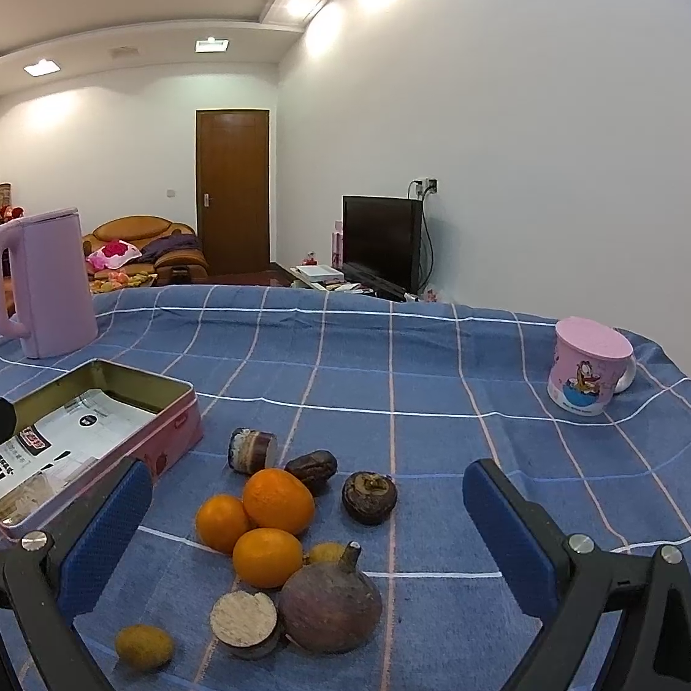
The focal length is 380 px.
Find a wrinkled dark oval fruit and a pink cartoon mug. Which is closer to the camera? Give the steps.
Wrinkled dark oval fruit: at (313, 469), depth ≈ 24.7 cm
Pink cartoon mug: at (587, 374), depth ≈ 31.8 cm
Comparison: 24.7 < 31.8
Answer: wrinkled dark oval fruit
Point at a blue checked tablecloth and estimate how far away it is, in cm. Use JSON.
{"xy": [425, 371], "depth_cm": 43.4}
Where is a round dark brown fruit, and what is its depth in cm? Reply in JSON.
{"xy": [368, 497], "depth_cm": 23.1}
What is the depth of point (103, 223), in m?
3.680
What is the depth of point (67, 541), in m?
0.062
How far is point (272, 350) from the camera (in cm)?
48.0
